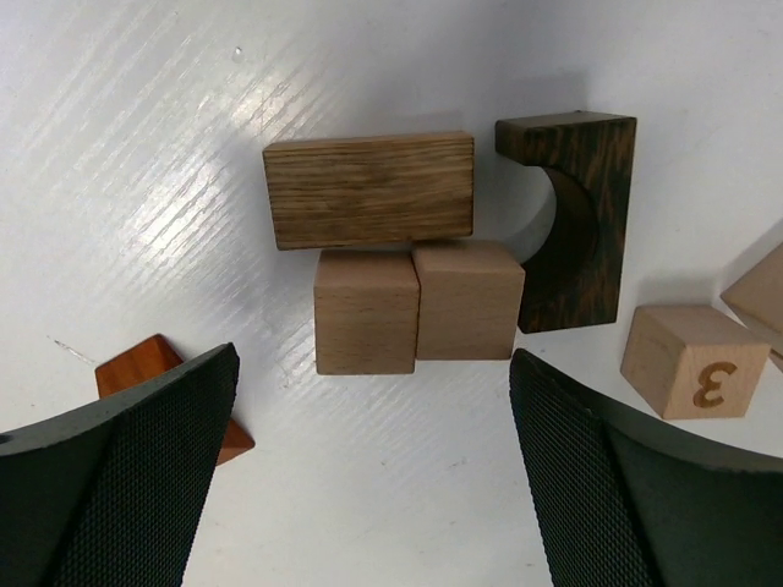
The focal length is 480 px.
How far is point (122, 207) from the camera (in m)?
0.148
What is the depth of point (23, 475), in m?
0.063
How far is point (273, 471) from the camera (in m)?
0.195
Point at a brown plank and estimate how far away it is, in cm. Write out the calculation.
Position in the image: (400, 188)
Edge pixels: (269, 196), (472, 184)
Size in pixels = √((472 - 269)² + (196 - 184)²) = 203 px
True size ≈ 5.8 cm
Depth = focal length × true size / size in pixels = 480 × 5.8 / 203 = 13.7 cm
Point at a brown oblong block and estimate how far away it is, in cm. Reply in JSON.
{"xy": [144, 361], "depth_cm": 16.4}
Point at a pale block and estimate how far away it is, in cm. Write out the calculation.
Position in the image: (471, 280)
Edge pixels: (421, 299), (520, 299)
Size in pixels = 520 - 421 = 99 px
True size ≈ 2.9 cm
Depth = focal length × true size / size in pixels = 480 × 2.9 / 99 = 14.1 cm
